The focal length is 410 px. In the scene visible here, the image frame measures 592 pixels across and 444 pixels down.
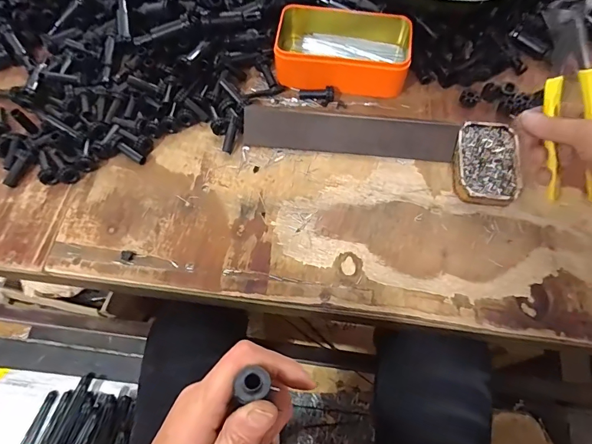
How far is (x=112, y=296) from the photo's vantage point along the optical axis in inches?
35.67

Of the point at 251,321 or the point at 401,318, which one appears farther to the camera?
the point at 251,321

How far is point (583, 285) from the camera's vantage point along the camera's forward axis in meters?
0.367

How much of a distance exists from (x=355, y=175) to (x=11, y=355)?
109.9cm

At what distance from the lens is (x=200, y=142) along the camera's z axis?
0.439 meters

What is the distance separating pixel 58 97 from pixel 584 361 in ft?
3.579

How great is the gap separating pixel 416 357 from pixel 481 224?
153 mm

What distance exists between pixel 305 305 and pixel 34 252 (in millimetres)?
256

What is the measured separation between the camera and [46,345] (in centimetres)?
105.8

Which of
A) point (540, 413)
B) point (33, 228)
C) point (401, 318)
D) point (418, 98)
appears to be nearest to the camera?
point (401, 318)

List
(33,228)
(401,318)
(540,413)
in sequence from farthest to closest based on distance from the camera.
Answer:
(540,413), (33,228), (401,318)

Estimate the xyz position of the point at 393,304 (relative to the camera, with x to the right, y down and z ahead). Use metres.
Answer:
(0.088, 0.074, 0.364)

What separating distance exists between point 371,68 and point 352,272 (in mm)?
216

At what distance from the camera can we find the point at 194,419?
0.715ft

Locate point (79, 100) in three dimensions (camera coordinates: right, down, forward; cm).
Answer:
(-22.7, -12.7, 44.3)

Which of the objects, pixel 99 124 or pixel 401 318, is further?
pixel 99 124

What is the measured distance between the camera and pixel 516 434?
0.781m

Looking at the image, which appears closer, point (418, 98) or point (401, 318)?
point (401, 318)

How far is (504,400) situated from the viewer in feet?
3.369

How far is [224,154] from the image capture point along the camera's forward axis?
1.422 feet

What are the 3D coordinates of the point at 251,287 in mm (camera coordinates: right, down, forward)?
(-40, 60, 376)

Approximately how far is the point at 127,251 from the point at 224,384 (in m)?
0.215

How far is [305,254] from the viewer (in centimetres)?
38.8
